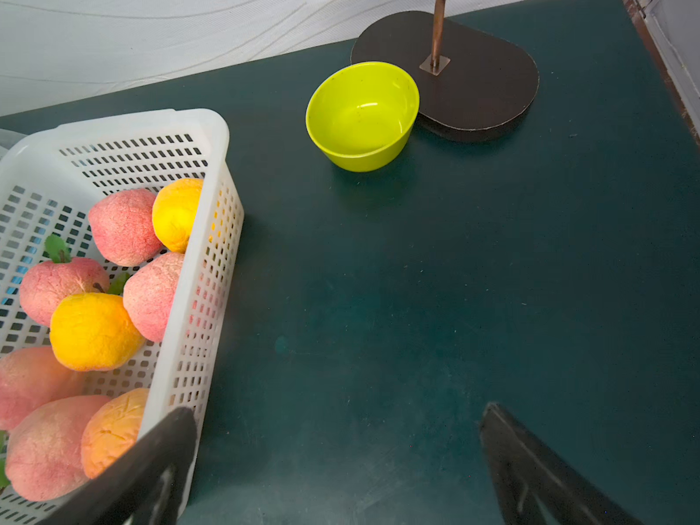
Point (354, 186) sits 33 cm from the camera.
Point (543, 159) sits 30 cm from the camera.
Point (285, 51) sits 45 cm from the camera.
